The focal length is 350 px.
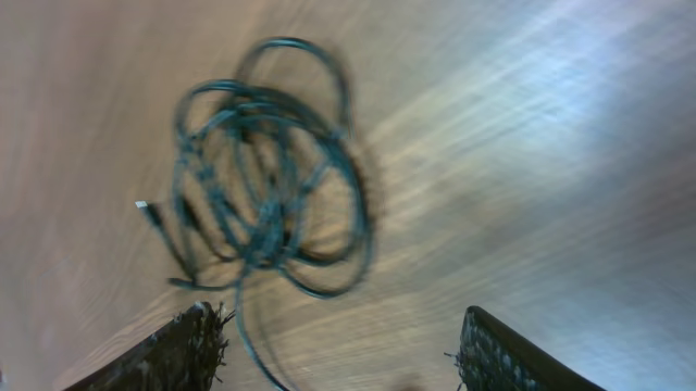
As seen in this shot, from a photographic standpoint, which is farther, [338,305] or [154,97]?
[154,97]

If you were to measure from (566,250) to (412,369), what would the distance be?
11.5 centimetres

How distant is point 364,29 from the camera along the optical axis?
193mm

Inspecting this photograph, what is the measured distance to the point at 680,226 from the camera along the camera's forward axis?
132mm

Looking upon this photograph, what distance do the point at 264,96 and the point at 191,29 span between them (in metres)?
0.099

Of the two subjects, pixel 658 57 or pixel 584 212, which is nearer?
pixel 658 57

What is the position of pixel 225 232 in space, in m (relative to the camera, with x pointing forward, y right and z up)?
(0.297, -0.101, -0.033)

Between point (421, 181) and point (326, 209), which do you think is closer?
point (421, 181)

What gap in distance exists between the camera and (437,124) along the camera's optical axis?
17.9 cm

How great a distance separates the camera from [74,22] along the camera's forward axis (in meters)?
0.400

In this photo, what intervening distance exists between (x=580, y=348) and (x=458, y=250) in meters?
0.067

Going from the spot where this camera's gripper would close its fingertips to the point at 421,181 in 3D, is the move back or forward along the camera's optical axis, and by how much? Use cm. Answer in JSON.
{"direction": "forward", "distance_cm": 9.4}

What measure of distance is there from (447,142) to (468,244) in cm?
5.3

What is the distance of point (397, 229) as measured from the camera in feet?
0.665

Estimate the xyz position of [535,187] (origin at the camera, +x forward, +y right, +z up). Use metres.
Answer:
(0.158, 0.086, 0.003)

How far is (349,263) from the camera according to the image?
227 mm

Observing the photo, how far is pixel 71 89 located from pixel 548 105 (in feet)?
1.715

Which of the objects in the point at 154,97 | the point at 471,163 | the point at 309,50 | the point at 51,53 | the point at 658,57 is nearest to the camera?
the point at 658,57

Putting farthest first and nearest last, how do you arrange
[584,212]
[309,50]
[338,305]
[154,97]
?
[154,97] > [338,305] > [309,50] > [584,212]

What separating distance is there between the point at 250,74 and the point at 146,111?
0.156 metres

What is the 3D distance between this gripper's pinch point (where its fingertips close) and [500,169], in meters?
0.112

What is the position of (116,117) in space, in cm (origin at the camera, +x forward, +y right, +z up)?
(37.9, -24.7, 8.2)

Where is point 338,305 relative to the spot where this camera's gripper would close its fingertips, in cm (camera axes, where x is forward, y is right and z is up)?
(14.4, -0.4, -4.1)

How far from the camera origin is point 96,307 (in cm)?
51.8

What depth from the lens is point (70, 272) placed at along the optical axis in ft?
1.839

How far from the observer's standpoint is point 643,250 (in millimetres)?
140

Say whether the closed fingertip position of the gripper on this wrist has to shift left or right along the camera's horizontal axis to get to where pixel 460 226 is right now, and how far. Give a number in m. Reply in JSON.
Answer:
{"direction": "right", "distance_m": 0.059}
